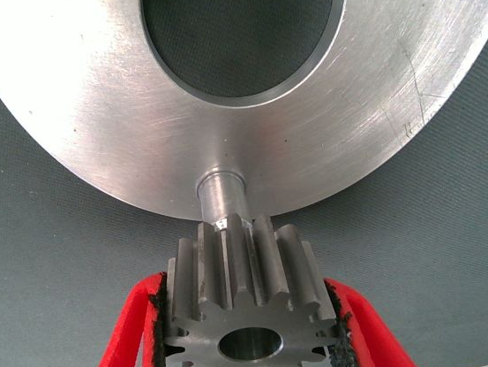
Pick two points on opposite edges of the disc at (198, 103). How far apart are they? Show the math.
Physical span ≈ 12.8 cm
Endpoints: (5, 103), (442, 103)
Apparent span = 442 - 5 = 437 px
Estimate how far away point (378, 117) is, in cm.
10.4
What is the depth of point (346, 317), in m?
0.07
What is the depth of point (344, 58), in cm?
9.3
